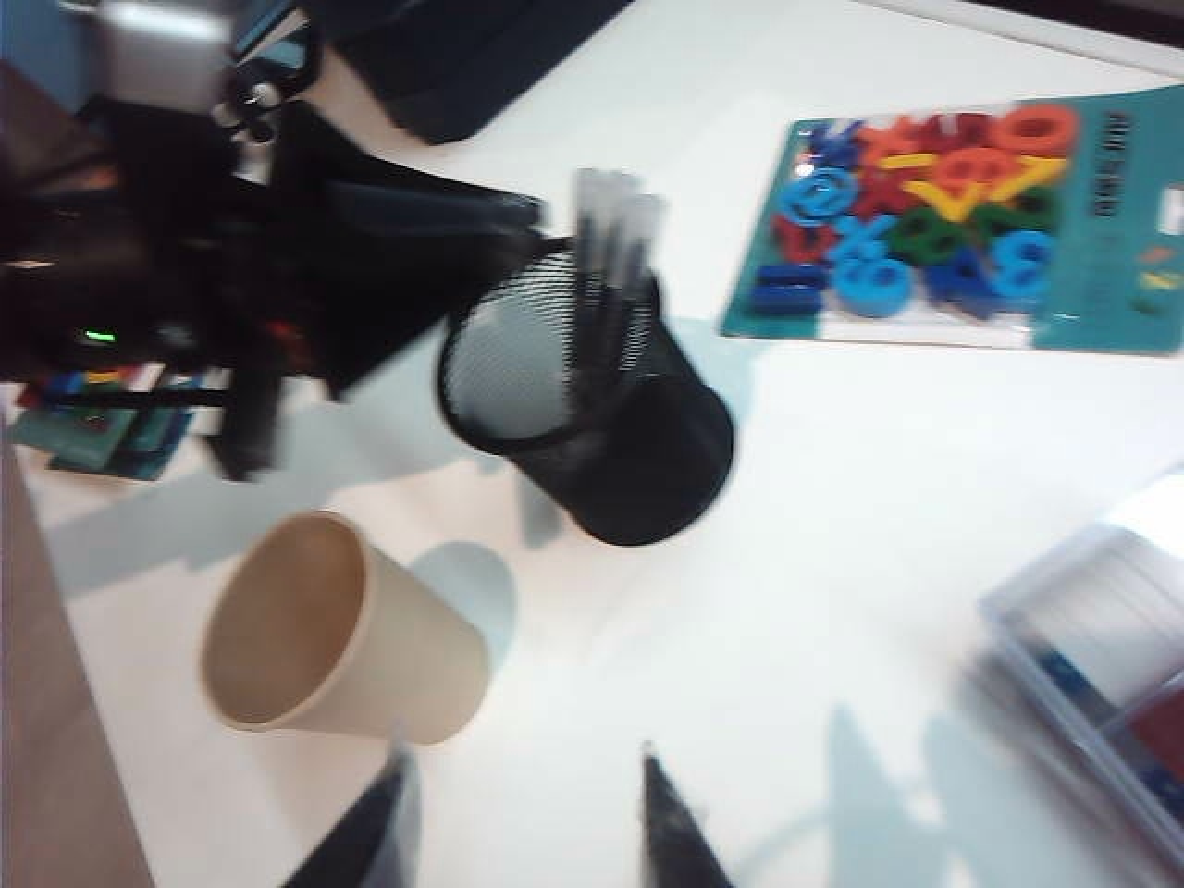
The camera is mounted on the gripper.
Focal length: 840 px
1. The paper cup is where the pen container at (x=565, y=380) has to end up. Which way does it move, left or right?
Left
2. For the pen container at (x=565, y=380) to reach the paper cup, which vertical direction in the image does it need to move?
Down
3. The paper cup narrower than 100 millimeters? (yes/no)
Yes
